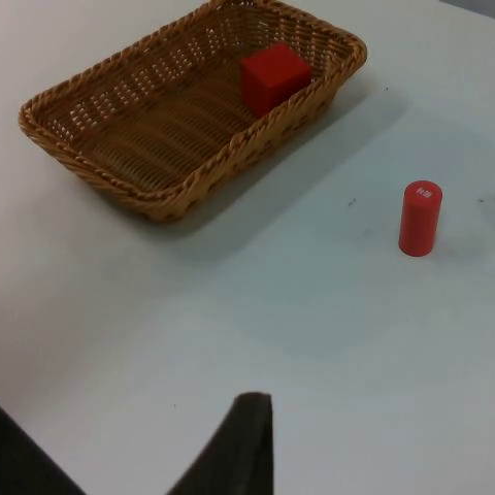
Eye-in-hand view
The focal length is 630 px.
(1) In which horizontal direction must the basket near (153, 126) be translated to be centred in the frame?
Solution: Right
(2) Against the red block near (274, 72), is the basket near (153, 126) positioned right or left in this shot?
Solution: Left
(3) Does the red block near (274, 72) span more than 200 millimetres in width?
Solution: Nope
